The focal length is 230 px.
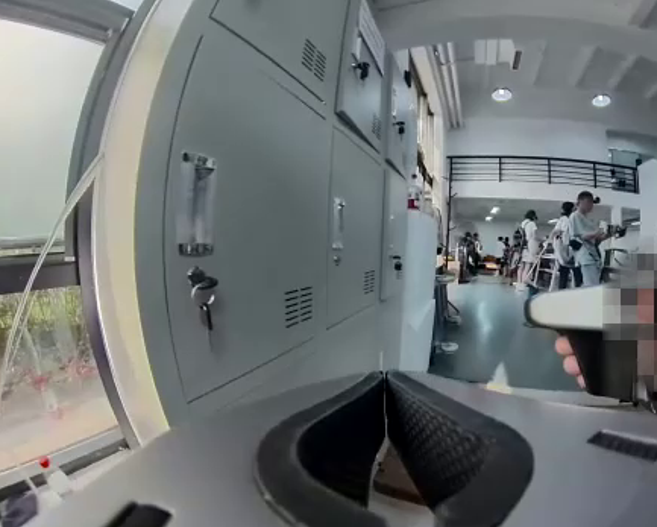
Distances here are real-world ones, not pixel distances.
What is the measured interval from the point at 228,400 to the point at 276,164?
33.3cm

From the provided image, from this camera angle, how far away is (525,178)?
4395mm

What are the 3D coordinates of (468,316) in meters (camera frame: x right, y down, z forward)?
(1.627, 0.642, 2.348)

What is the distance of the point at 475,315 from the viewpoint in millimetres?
2368

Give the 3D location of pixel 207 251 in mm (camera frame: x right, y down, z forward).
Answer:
(-139, -14, 258)

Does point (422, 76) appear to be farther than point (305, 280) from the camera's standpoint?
Yes

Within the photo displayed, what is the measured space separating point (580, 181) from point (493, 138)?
267.0 cm

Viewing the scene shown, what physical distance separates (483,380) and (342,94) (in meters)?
1.682

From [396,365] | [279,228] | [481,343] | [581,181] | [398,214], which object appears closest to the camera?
[279,228]

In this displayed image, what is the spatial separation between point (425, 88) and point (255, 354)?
5828 millimetres

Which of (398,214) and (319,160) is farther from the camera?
(398,214)

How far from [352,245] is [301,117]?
0.295 m

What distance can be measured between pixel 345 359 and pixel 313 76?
0.612 m

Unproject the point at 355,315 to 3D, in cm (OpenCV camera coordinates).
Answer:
(6.8, 13.3, 58.0)

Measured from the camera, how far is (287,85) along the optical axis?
12.60 inches

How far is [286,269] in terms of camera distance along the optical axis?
0.366m

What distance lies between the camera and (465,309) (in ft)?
8.518

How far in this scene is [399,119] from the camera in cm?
73.3

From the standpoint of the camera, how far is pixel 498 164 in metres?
4.666

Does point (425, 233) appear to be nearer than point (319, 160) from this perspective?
No

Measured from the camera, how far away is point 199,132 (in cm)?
23.0

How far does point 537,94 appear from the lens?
136.87 inches

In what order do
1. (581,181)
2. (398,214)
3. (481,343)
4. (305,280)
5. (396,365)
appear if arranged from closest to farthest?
(305,280) < (398,214) < (396,365) < (481,343) < (581,181)
